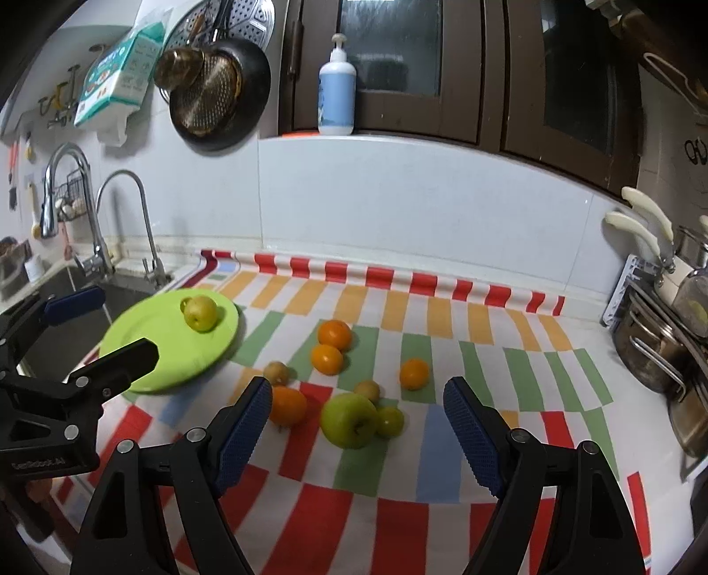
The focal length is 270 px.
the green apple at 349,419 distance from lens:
8.0 inches.
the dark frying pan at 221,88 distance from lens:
11.5 inches.
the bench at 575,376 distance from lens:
11.2 inches.
